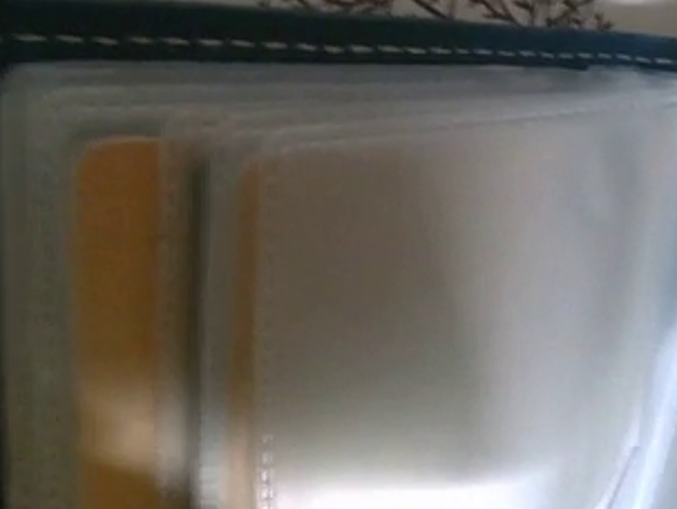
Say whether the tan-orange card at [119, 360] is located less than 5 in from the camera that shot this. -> yes
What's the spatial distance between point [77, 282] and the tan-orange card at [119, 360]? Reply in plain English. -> 0.4 in
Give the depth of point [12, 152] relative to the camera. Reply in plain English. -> That's 3.1 in.
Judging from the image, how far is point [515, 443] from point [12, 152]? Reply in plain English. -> I get 2.7 in.
